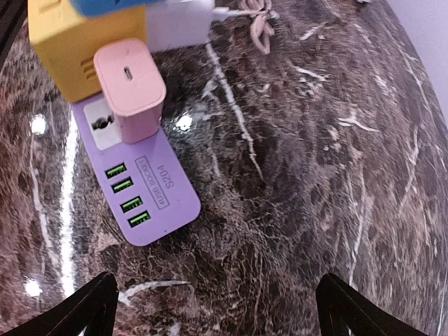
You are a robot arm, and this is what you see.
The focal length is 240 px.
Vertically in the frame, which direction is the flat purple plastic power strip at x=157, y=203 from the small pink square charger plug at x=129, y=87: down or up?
Down.
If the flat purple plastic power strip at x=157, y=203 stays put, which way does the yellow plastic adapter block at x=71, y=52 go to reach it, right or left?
Right.
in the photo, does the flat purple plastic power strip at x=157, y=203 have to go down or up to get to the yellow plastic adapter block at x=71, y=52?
Up.
